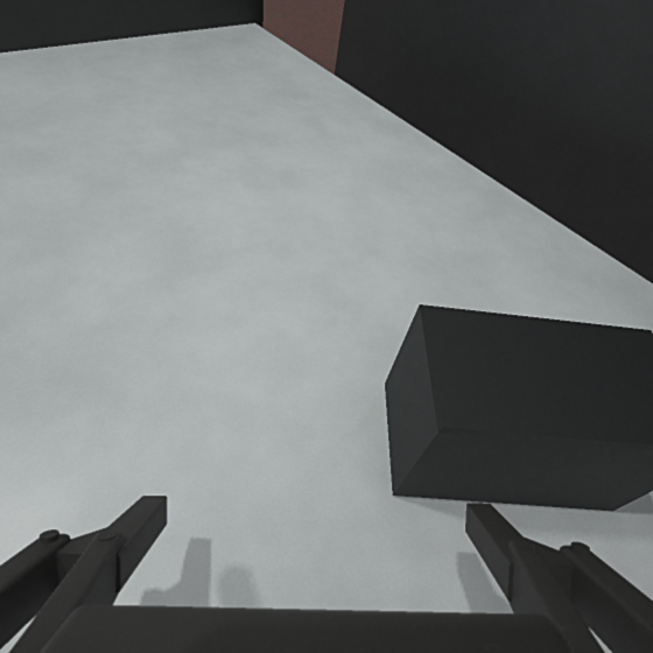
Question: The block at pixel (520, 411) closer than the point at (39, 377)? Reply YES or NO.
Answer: YES

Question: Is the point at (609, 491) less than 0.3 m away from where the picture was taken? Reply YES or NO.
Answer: YES

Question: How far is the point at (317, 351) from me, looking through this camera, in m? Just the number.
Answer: 0.258

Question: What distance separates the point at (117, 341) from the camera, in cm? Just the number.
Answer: 24.4

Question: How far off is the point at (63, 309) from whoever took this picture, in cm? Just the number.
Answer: 25.3

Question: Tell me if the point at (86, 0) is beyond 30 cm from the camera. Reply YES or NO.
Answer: YES

